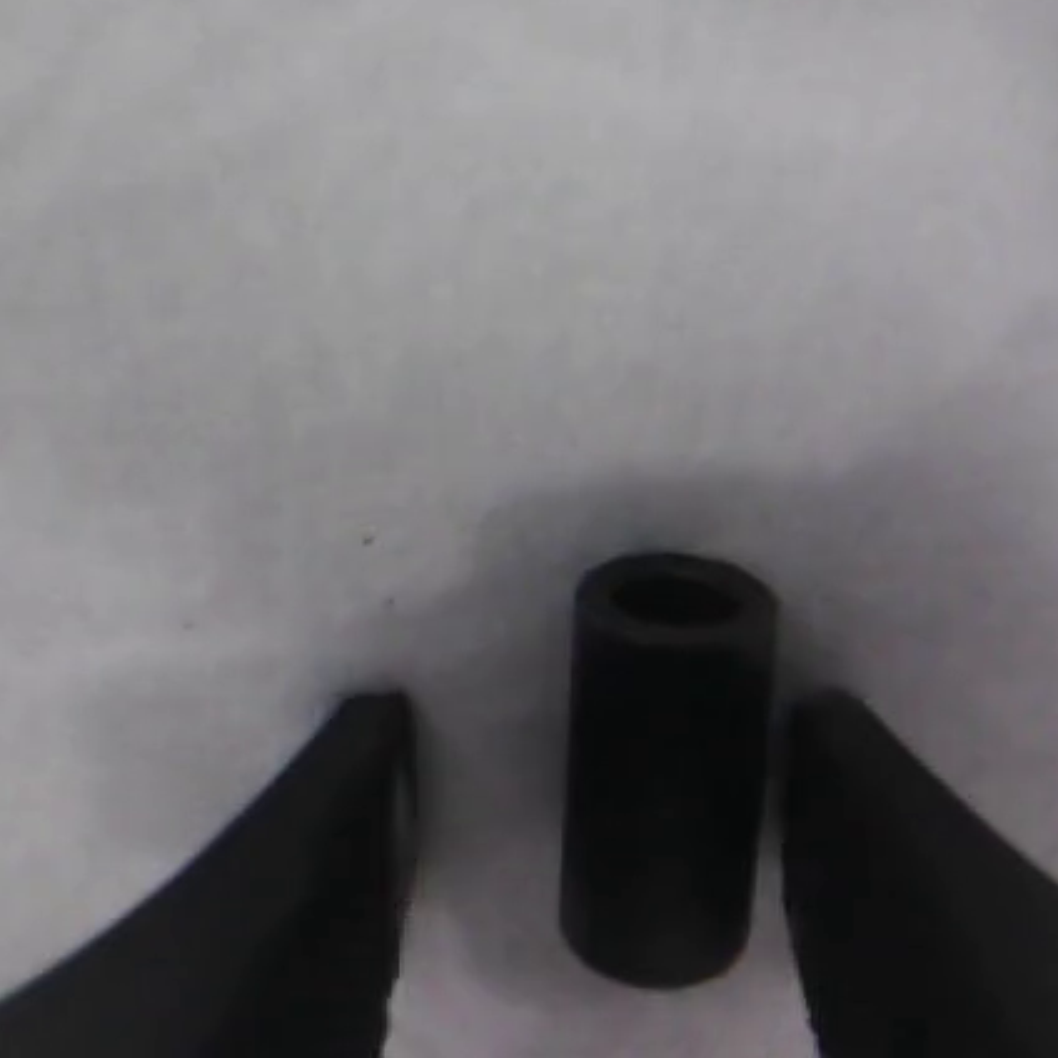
[request] length the black sleeve please
[reply] Around 3.9 centimetres.
[request] Not the length, the width: how wide is the black sleeve?
[reply] Around 1.8 centimetres.
